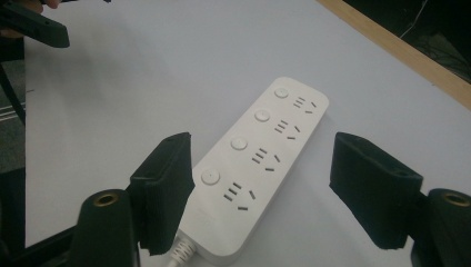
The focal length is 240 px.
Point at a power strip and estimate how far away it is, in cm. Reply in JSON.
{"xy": [241, 171], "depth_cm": 20.6}
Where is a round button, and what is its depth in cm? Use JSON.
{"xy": [210, 175], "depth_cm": 20.0}
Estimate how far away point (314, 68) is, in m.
0.354
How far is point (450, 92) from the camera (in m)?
0.354
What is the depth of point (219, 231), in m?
0.175
